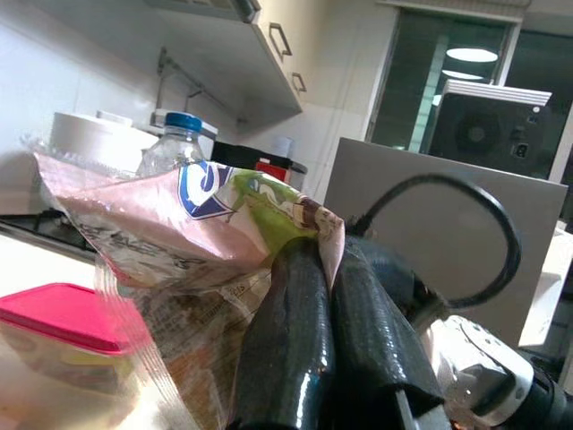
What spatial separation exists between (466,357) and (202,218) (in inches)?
8.73

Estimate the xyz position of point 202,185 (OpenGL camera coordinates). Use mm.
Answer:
(-26, 10, -110)

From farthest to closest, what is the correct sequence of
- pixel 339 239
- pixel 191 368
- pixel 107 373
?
pixel 107 373 > pixel 191 368 > pixel 339 239

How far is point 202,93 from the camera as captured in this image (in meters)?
1.231

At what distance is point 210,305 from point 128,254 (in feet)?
0.096

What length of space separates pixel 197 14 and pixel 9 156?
52.2 centimetres

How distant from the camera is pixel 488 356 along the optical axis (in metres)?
0.257

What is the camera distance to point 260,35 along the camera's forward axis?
35.35 inches

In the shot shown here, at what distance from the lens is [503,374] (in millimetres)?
256

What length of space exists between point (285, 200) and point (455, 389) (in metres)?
0.213

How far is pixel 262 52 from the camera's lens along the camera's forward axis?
3.286 feet

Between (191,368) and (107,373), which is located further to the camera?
(107,373)

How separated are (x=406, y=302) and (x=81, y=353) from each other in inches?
7.26

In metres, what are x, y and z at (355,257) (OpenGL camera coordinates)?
(0.014, -0.008, -0.078)

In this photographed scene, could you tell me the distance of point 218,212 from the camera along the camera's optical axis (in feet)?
0.348

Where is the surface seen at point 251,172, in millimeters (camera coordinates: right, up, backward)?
(-11, 13, -104)

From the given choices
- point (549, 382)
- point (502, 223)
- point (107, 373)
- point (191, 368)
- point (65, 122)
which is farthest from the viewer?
point (65, 122)

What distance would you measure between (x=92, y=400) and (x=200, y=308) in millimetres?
153

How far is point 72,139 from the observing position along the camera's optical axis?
1.994 ft

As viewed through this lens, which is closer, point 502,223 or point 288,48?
point 502,223

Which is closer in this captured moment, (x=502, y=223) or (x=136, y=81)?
(x=502, y=223)

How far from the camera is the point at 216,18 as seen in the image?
86.1 cm

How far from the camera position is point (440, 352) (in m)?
0.231
